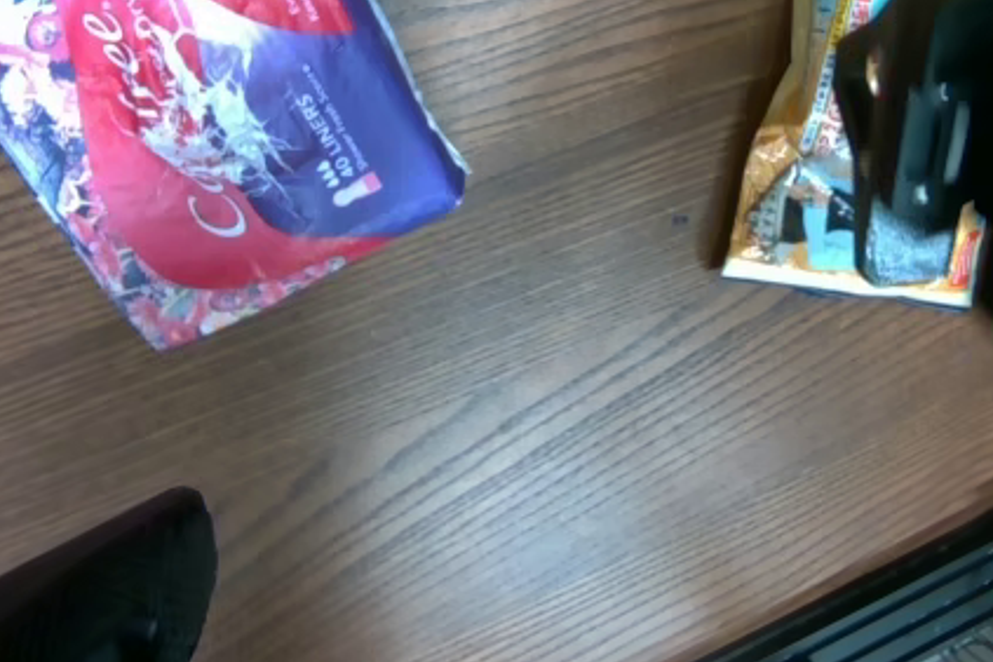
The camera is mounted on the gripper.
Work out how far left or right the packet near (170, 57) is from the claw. I'd say 130 mm to the left.
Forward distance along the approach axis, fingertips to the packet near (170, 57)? 163 mm forward.
